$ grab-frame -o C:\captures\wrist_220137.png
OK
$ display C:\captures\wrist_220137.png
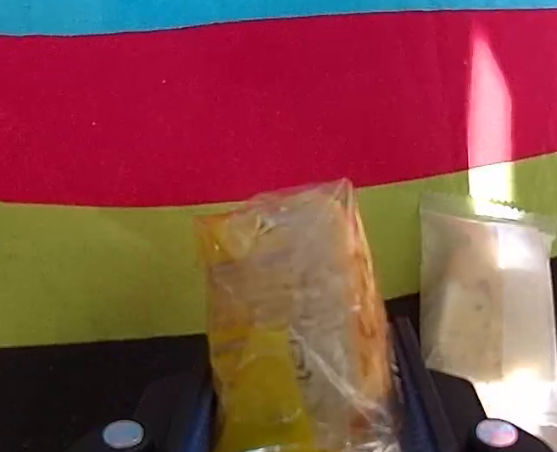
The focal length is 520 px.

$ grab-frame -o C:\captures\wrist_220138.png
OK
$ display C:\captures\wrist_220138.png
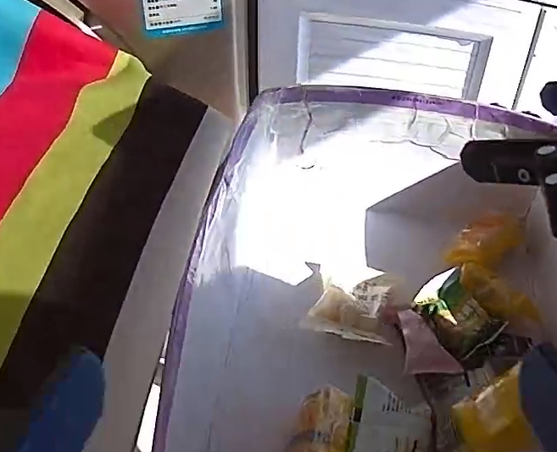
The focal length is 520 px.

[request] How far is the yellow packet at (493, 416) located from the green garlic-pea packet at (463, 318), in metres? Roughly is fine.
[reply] 0.09 meters
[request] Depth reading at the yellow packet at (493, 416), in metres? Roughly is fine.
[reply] 0.27 meters
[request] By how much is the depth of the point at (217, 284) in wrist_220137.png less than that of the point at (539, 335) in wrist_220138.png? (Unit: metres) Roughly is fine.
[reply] 0.25 meters
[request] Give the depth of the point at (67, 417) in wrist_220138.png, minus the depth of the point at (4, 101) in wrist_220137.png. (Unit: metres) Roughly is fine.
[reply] -0.05 meters
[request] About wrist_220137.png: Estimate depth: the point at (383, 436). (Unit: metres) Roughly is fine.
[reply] 0.09 meters
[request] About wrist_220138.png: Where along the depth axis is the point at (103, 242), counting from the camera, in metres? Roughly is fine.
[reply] 0.24 meters
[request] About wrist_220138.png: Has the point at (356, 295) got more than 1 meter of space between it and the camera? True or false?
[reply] false
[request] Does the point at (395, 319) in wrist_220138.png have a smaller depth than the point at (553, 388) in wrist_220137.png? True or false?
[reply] false
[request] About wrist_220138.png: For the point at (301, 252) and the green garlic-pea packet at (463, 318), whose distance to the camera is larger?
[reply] the point at (301, 252)
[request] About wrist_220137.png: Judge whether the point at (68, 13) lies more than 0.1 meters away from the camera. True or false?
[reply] true
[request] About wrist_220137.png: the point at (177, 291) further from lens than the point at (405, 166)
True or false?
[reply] false
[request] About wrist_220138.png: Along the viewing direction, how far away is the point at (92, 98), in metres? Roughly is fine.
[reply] 0.32 meters
